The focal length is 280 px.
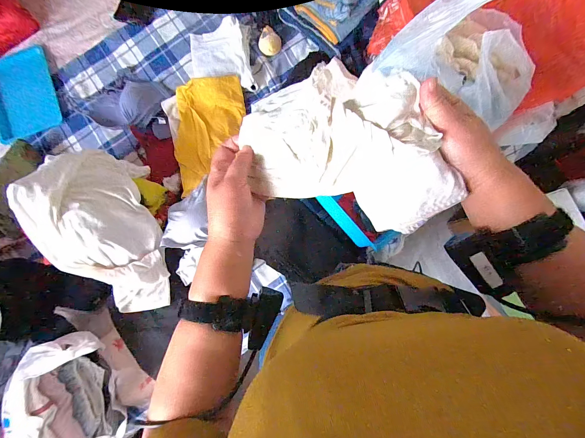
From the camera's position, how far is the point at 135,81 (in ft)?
2.667

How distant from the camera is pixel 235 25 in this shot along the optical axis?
0.777m

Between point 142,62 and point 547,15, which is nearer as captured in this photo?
point 547,15

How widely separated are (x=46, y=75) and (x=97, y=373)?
2.886 ft

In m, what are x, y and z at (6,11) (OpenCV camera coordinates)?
(-0.861, -0.626, 0.830)

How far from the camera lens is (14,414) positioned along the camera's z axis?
1.847 ft

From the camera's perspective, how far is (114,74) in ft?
2.764

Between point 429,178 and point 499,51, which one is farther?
point 499,51

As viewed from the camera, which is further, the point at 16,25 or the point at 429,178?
the point at 16,25

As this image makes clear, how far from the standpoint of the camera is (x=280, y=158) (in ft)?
1.005

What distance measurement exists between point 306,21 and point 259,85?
0.680 ft

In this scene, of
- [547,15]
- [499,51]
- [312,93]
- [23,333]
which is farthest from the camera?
[23,333]

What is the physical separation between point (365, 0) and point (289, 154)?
2.213 feet

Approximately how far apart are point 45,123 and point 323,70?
2.712 feet

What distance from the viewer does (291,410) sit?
7.65 inches

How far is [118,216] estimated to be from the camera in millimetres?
576

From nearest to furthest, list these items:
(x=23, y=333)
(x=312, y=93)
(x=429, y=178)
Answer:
(x=429, y=178) → (x=312, y=93) → (x=23, y=333)

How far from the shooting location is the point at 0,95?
843mm

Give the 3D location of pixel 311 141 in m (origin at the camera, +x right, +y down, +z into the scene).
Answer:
(0.021, -0.084, 0.298)

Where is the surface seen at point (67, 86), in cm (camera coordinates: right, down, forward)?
(-68.2, -40.1, 83.7)

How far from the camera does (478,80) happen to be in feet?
1.714

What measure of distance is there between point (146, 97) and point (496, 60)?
0.852 meters

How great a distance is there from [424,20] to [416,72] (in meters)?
0.083
